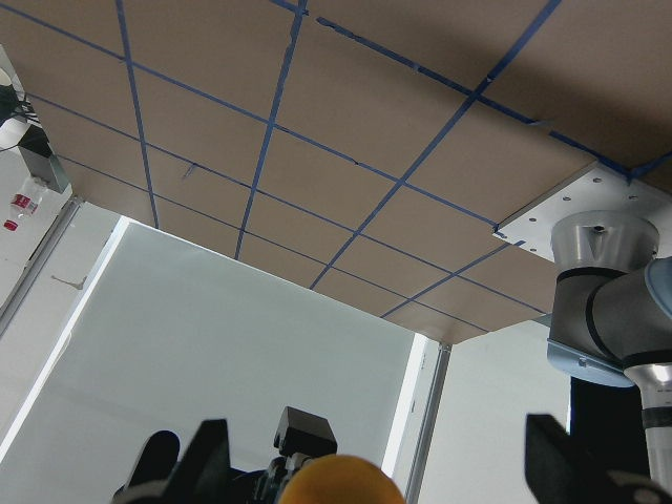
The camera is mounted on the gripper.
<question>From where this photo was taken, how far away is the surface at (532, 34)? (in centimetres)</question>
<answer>Estimated at 52.0 cm.</answer>
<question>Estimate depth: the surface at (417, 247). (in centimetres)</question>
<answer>It's about 103.5 cm away.</answer>
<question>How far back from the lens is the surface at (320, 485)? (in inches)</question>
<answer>Its depth is about 5.3 in.</answer>
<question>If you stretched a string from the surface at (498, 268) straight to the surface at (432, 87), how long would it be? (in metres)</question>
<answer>About 0.497 m.</answer>
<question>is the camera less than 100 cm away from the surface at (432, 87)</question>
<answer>yep</answer>
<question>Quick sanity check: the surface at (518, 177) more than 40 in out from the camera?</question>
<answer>nope</answer>
